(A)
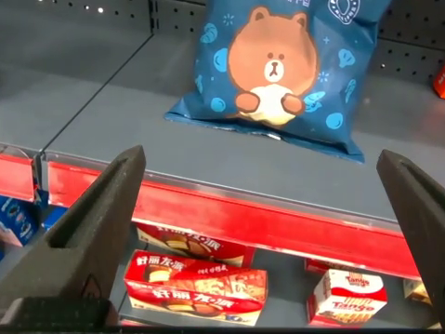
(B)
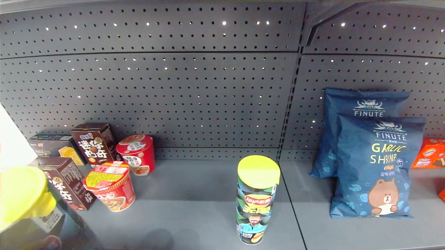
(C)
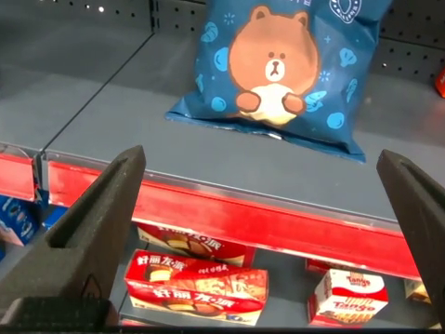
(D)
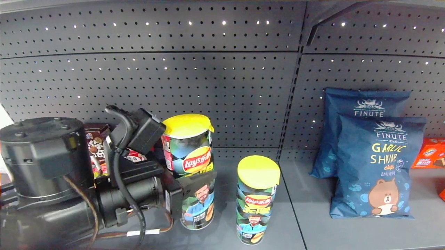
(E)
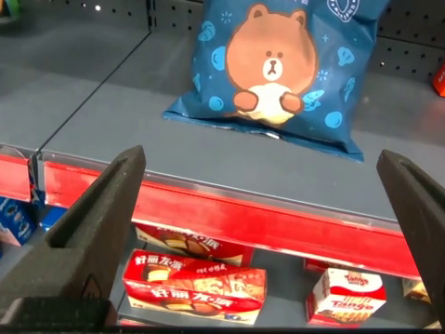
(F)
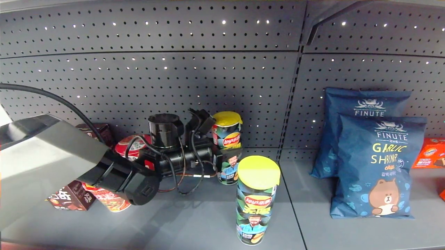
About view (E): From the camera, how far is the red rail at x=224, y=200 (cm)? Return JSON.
{"value_cm": 26}

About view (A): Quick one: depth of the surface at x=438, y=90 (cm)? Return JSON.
{"value_cm": 43}

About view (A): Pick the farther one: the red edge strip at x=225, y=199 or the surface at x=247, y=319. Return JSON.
{"value": "surface at x=247, y=319"}

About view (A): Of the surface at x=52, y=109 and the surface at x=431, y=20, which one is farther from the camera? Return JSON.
{"value": "surface at x=431, y=20"}

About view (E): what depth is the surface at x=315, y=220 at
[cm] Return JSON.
{"value_cm": 26}

